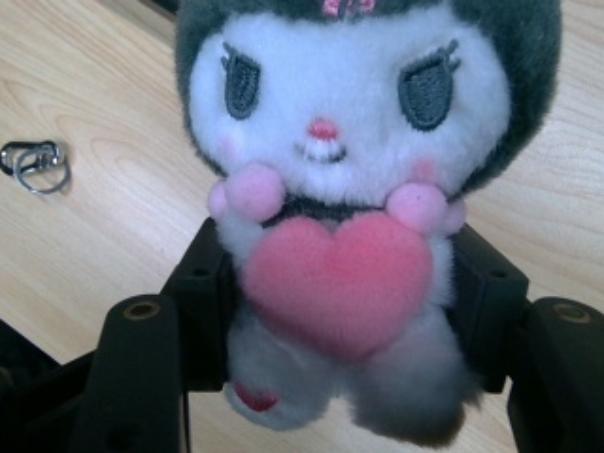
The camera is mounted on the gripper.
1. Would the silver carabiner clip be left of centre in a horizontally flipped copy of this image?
No
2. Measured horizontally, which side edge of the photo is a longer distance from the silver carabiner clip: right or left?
Right
